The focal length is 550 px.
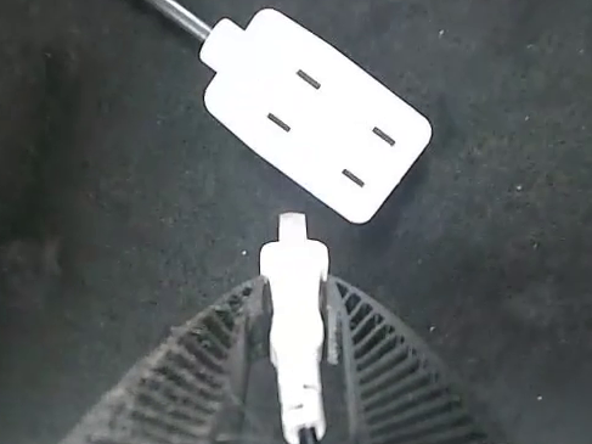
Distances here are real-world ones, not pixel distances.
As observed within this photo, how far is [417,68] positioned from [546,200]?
1.97 inches

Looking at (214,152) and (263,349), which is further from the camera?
(214,152)

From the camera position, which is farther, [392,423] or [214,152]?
[214,152]

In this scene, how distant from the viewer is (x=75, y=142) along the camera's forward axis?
15.0 centimetres

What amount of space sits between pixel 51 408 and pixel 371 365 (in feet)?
0.37

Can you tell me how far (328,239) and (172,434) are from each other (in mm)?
78

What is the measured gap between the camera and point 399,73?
0.465 ft

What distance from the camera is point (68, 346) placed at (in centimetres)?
16.3

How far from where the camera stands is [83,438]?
0.08 metres

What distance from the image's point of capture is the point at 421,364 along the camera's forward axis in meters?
0.10

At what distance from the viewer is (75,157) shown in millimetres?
151

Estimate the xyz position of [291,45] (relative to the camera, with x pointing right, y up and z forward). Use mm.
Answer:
(-1, 40, 124)

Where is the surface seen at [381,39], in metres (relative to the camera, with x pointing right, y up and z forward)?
(0.022, 0.047, 0.140)

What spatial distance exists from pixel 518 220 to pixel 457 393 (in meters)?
0.07

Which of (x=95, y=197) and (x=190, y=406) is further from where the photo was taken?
(x=95, y=197)

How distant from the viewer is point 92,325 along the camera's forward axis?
161 mm

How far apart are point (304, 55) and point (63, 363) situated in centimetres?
11.1

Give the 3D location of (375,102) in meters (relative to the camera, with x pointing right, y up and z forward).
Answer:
(0.018, 0.027, 0.124)

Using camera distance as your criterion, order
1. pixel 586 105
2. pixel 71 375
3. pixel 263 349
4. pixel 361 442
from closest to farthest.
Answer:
1. pixel 361 442
2. pixel 263 349
3. pixel 586 105
4. pixel 71 375

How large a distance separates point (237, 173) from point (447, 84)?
0.06 m

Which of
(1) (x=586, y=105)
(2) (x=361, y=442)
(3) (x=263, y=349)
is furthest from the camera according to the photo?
(1) (x=586, y=105)

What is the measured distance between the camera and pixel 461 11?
138mm

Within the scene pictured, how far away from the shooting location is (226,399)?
0.09 metres
